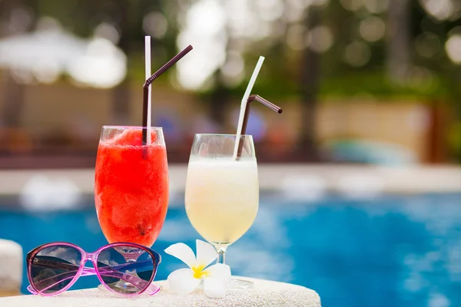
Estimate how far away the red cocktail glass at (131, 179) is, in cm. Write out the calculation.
Opposite edges: (131, 126), (131, 242)
Actual size: about 12.7 cm
Size in the image = 242 - 126 = 116 px
Focal length: about 1460 px
Distance from the camera = focal length * actual size / size in the image = 1460 * 12.7 / 116 = 159.8 cm
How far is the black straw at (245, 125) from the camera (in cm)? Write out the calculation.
Opposite edges: (282, 109), (237, 156)
Actual size: about 7.2 cm
Size in the image = sqrt((282 - 237)^2 + (156 - 109)^2) = 65 px
Distance from the camera = focal length * actual size / size in the image = 1460 * 7.2 / 65 = 161.7 cm
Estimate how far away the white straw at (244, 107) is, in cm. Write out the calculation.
Opposite edges: (261, 55), (233, 158)
Actual size: about 11.8 cm
Size in the image = sqrt((261 - 233)^2 + (158 - 55)^2) = 107 px
Distance from the camera = focal length * actual size / size in the image = 1460 * 11.8 / 107 = 161.0 cm
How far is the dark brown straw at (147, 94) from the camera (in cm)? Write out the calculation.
Opposite edges: (190, 45), (142, 144)
Actual size: about 11.9 cm
Size in the image = sqrt((190 - 142)^2 + (144 - 45)^2) = 110 px
Distance from the camera = focal length * actual size / size in the image = 1460 * 11.9 / 110 = 157.9 cm
